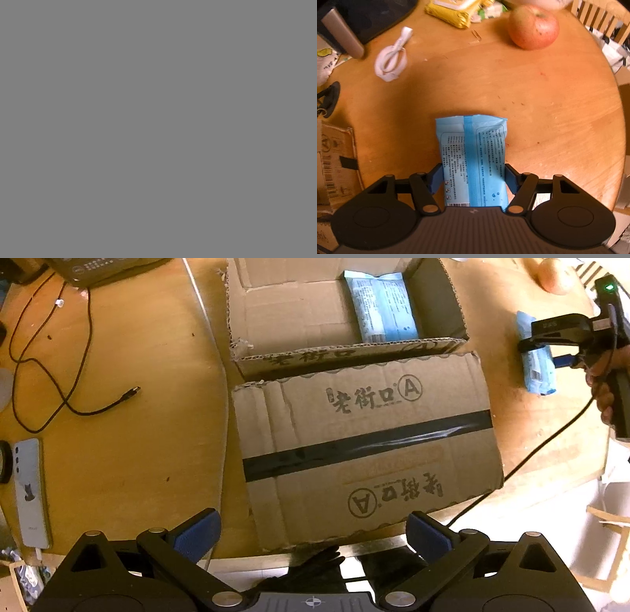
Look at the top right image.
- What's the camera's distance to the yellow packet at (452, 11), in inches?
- Estimated at 7 in.
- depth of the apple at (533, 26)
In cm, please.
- Close to 13 cm.
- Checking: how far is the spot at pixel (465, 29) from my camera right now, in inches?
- About 8 in.
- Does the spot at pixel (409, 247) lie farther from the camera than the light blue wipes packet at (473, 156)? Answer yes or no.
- no
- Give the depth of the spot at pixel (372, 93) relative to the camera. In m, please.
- The spot at pixel (372, 93) sits about 0.20 m away.
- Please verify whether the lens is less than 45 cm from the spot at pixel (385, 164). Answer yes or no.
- yes
